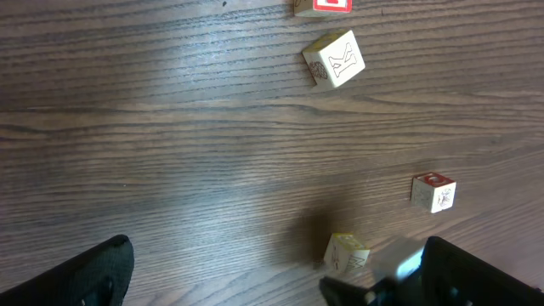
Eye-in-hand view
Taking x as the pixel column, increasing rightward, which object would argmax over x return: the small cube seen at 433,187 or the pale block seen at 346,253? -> The small cube.
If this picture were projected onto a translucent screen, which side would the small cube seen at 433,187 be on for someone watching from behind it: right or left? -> Left.
